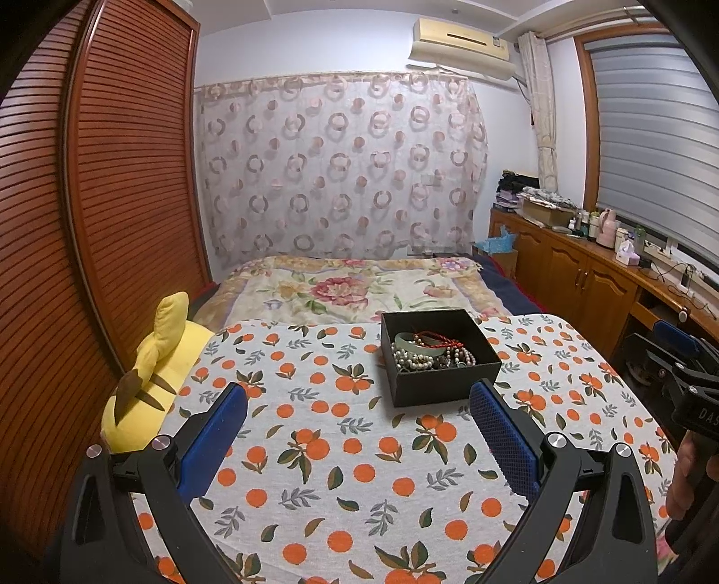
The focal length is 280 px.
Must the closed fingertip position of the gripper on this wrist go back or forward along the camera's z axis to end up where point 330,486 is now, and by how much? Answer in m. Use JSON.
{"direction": "forward", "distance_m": 0.091}

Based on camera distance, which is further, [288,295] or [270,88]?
[270,88]

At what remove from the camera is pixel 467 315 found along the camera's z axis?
387mm

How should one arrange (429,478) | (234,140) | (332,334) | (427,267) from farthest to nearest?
1. (234,140)
2. (427,267)
3. (332,334)
4. (429,478)

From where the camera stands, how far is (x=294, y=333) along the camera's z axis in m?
0.448

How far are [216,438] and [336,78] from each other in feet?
7.613

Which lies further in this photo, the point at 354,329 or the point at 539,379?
the point at 354,329

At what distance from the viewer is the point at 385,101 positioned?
66.72 inches

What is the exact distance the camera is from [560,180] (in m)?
1.627

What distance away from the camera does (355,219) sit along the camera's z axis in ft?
6.979

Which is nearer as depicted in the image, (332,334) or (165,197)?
(332,334)

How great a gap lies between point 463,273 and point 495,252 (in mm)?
659

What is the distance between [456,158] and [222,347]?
219.4 centimetres

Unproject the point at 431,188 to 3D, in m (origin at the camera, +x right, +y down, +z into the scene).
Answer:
(0.578, -0.939, 2.035)

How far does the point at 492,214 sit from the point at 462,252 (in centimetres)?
46.6

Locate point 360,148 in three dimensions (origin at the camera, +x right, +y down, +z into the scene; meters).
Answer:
(0.007, -1.198, 1.868)

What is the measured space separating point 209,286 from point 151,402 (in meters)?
0.919

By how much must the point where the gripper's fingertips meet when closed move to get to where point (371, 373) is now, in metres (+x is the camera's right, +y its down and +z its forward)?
(0.017, 0.057, 0.234)

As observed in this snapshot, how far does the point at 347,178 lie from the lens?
1970 mm

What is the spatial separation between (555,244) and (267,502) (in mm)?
1915

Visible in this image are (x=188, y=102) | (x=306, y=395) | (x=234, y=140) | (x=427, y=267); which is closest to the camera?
(x=306, y=395)

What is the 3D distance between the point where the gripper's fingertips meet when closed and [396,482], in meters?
0.169

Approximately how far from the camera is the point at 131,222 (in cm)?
63.6

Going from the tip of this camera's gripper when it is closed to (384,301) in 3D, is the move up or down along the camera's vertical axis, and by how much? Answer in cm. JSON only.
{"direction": "up", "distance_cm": 5.1}

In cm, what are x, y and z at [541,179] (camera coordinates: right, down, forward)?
(148.2, -102.5, 171.4)

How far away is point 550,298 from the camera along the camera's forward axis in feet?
4.956

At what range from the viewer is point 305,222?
2.098 metres
